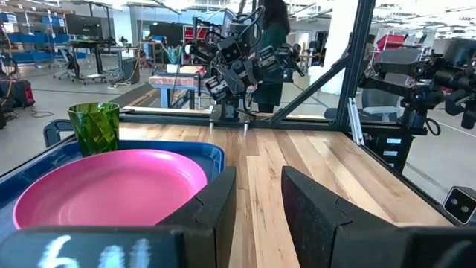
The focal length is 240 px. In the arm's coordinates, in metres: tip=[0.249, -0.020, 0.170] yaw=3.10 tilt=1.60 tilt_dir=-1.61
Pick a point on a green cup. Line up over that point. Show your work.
Green cup: at (93, 116)
Where the gripper would land: below the image
Offset right in the image ≈ -0.280 m
Offset up in the image ≈ 0.332 m
Image right, in the arm's axes = (cos(yaw), sin(yaw)) = (cos(3.10), sin(3.10)) = (-0.999, 0.042)
Image up, in the arm's axes = (-sin(yaw), cos(yaw)) = (-0.042, -0.999)
Move = offset right · image right + offset up · image up = -0.280 · (-0.999, 0.042) + 0.332 · (-0.042, -0.999) = (0.266, -0.343) m
Target = tip + move = (0.249, -0.020) + (0.266, -0.343) = (0.515, -0.363) m
Length of the move = √(0.266² + (-0.343)²) = 0.434 m
Lined up before moving (within 0.02 m)? 0.434 ≥ 0.02, so no
